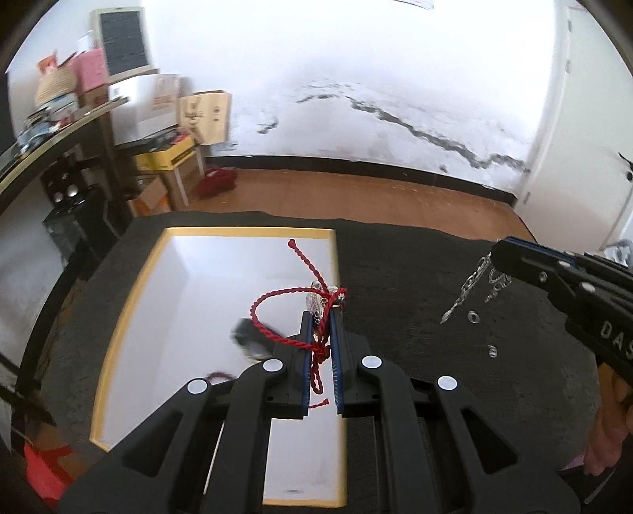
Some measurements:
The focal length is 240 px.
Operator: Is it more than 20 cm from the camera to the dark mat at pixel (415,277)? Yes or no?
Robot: yes
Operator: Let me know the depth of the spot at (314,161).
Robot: Close to 154 cm.
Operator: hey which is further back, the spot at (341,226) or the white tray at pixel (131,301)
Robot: It would be the spot at (341,226).
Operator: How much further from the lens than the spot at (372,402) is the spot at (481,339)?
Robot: It's 25 cm deeper.
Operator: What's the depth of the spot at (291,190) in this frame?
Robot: Roughly 141 cm from the viewpoint.
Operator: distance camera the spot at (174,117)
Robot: 112 cm or so.
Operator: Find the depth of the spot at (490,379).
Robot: Its depth is about 27 cm.
